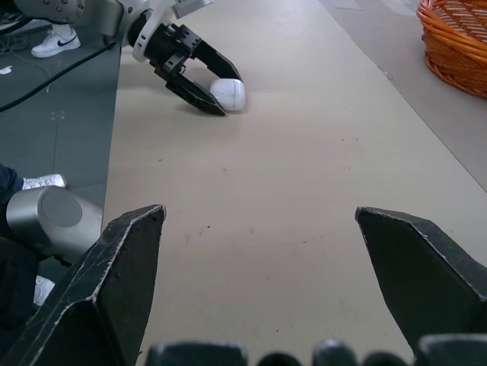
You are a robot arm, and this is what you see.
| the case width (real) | 0.039 m |
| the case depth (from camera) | 0.349 m |
